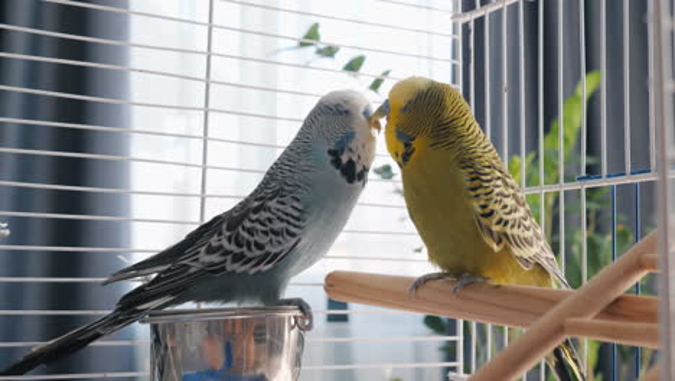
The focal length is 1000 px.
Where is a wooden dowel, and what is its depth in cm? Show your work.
Pixel: (473, 300)
Endpoints: (326, 289), (655, 315)
Size in the image = √((655 − 326)² + (315 − 289)²) = 330 px
True size ≈ 15.5 cm
Depth = focal length × true size ÷ size in the image = 1000 × 15.5 ÷ 330 = 47.0 cm
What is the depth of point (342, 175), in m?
0.573
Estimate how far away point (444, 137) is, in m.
0.533
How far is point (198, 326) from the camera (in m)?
0.486
